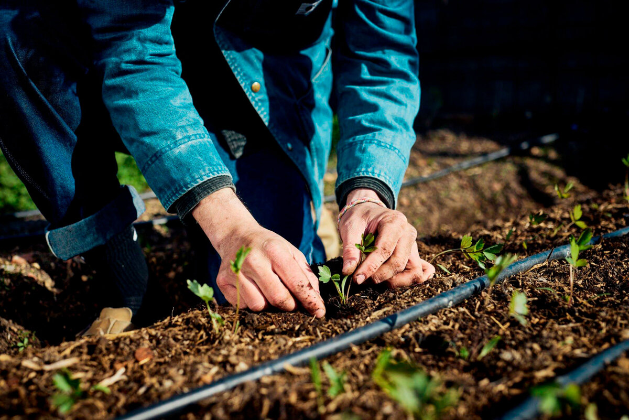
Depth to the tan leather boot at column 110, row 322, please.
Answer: 86.7cm
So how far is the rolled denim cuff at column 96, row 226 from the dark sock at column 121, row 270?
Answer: 10.1cm
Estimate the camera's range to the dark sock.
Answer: 92.3cm
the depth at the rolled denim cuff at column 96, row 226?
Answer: 86.5cm
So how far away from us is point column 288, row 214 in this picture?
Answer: 104.3cm
